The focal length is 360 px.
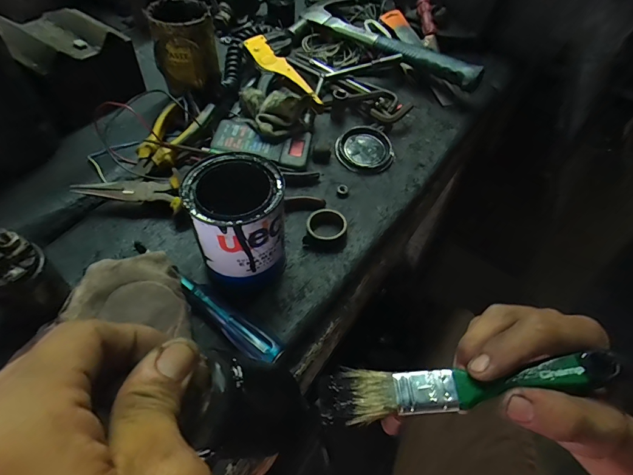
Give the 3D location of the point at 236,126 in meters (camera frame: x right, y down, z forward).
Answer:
(-0.104, -0.143, 0.459)

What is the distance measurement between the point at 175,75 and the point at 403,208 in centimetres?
33.9

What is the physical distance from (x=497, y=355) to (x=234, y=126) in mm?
392

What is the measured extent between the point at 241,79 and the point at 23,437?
0.571 metres

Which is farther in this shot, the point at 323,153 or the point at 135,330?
the point at 323,153

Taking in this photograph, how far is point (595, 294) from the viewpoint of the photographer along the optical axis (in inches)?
43.99

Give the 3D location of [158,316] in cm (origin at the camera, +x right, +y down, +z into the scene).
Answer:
(-13.5, 6.7, 30.3)

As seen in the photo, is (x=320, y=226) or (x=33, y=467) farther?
(x=320, y=226)

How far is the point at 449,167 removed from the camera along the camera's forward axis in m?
0.519

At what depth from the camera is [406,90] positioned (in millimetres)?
594

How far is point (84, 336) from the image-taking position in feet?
0.411

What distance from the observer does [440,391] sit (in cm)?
20.7

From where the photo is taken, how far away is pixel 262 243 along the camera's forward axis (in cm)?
29.8

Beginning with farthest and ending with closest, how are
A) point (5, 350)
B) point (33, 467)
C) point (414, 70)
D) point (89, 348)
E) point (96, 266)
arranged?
1. point (414, 70)
2. point (96, 266)
3. point (5, 350)
4. point (89, 348)
5. point (33, 467)

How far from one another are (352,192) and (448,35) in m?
0.420

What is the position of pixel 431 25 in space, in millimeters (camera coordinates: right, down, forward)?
(201, -371, 623)

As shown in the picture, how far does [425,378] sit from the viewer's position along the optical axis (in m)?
0.213

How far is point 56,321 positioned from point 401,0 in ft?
2.459

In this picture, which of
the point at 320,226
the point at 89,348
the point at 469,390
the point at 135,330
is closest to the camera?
the point at 89,348

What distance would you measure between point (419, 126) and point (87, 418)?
53.9 cm

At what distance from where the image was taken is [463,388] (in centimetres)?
20.7

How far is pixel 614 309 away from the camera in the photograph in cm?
110.4

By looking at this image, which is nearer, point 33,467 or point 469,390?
point 33,467
